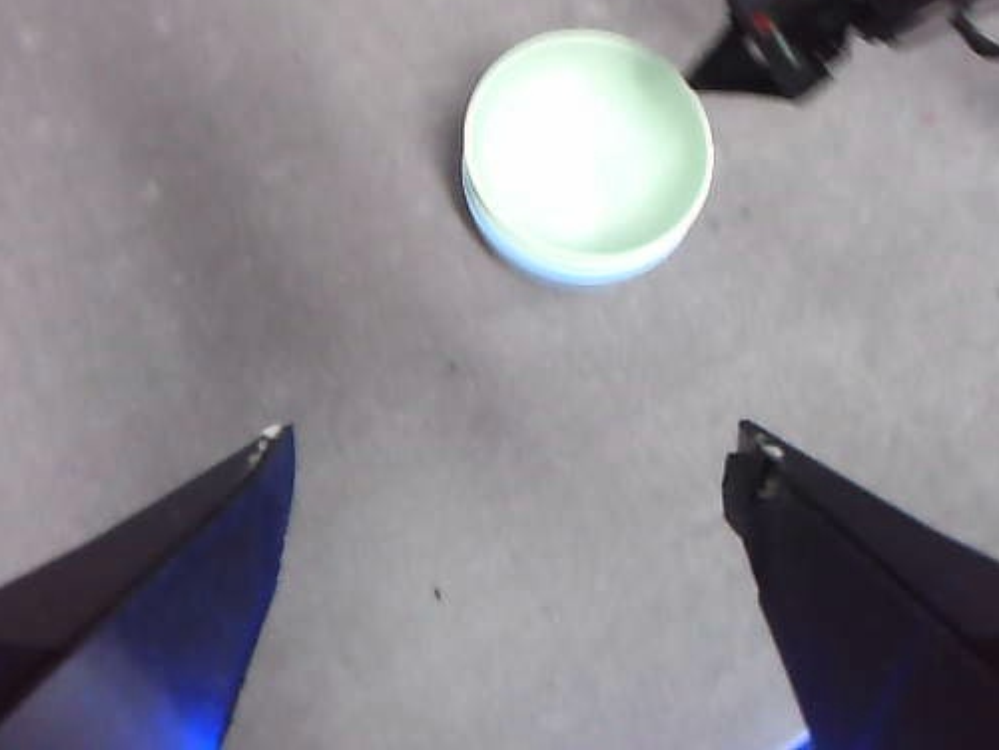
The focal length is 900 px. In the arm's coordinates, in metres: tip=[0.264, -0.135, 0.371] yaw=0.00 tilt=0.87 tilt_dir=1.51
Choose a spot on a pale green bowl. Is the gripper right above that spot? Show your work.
Pale green bowl: at (589, 156)
Going straight down, the gripper lands at: (461, 680)
Gap right in the picture: about 0.071 m
Gap up in the picture: about 0.294 m
Picture right, in the arm's axes = (cos(yaw), sin(yaw)) = (cos(0.00), sin(0.00)) = (1.000, 0.000)
Picture up, in the arm's axes = (-sin(yaw), cos(yaw)) = (0.000, 1.000)
Move = gap right * picture right + gap up * picture up = 0.071 * (1.000, 0.000) + 0.294 * (0.000, 1.000) = (0.071, 0.294) m
Goal = tip + move = (0.264, -0.135) + (0.071, 0.294) = (0.335, 0.159) m
Length of the move = sqrt(0.071^2 + 0.294^2) = 0.302 m
Lined up (within 0.02 m)? 0.302 >= 0.02, so no
